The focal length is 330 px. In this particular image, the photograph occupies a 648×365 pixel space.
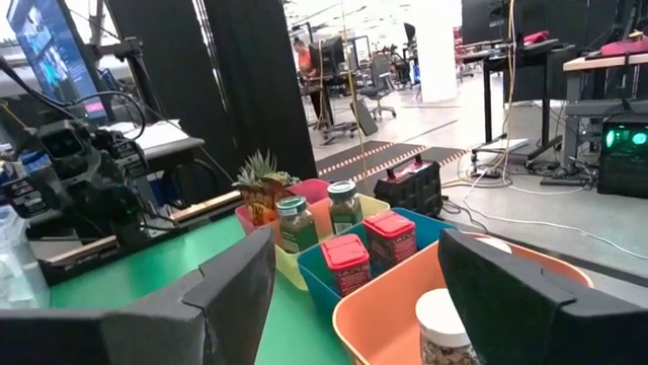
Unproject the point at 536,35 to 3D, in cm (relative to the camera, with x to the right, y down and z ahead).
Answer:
(151.0, -108.5, 237.2)

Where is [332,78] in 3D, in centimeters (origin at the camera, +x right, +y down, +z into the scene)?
(4.3, -151.9, 470.4)

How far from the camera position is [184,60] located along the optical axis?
5.981 feet

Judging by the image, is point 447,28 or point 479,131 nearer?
point 479,131

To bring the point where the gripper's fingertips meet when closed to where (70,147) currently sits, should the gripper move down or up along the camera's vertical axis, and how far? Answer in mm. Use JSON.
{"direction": "up", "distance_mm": 75}

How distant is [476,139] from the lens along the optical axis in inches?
140.04

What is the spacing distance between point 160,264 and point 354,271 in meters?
0.43

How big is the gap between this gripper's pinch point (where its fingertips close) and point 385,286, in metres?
0.24

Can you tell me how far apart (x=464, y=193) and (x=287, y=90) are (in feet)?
5.25

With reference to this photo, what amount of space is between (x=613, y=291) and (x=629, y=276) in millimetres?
142

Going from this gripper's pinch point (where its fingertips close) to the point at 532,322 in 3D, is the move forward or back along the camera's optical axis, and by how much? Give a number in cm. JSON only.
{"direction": "back", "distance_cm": 4.4}

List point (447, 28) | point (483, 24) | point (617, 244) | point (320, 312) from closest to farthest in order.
point (320, 312), point (617, 244), point (483, 24), point (447, 28)

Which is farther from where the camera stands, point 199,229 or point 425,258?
point 199,229

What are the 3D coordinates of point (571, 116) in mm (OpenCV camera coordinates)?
(1750, -495, 2348)

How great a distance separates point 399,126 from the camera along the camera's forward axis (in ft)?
15.38

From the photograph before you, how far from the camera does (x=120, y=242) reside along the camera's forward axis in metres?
0.68

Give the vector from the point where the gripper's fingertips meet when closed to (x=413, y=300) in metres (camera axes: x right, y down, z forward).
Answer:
(0.081, 0.108, 0.248)

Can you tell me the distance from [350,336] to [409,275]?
0.09 metres

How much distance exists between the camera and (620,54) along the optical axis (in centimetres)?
184.0

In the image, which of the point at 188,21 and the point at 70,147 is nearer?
the point at 70,147

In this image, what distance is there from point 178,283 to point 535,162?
11.200 feet

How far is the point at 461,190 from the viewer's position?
2706mm

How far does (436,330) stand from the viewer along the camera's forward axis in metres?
0.22

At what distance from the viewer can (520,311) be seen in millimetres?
68

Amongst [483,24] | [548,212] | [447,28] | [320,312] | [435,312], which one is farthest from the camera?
[447,28]

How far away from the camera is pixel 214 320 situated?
60 mm

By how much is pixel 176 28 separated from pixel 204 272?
2078 mm
